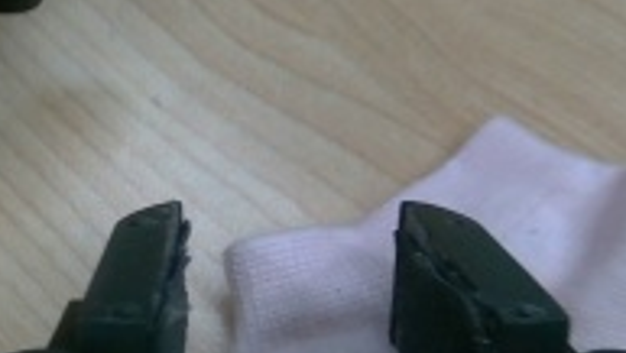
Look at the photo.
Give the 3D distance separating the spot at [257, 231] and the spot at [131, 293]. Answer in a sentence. I'd say 0.056 m.
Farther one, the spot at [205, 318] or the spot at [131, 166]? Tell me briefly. Farther: the spot at [131, 166]
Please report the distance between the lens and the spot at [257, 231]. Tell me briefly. Depth: 0.129 m.
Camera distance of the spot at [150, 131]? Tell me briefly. Around 0.137 m.
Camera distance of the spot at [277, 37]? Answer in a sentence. The spot at [277, 37] sits about 0.151 m away.
